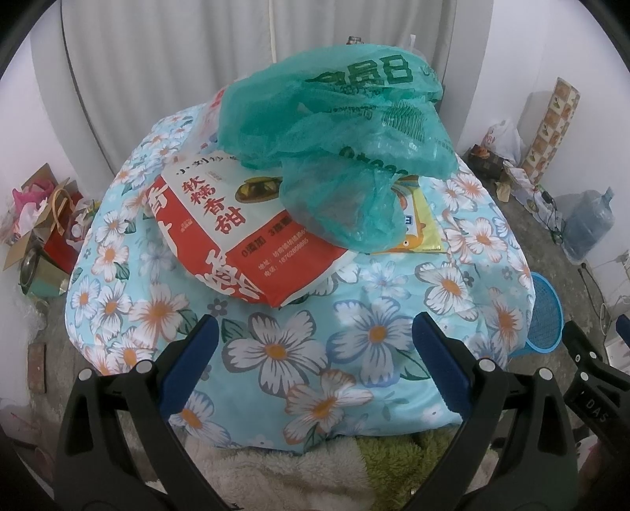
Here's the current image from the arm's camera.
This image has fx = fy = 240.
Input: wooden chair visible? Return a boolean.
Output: False
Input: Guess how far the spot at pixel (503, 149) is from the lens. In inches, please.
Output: 42.2 inches.
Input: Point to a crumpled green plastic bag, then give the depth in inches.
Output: (338, 130), 5.6 inches
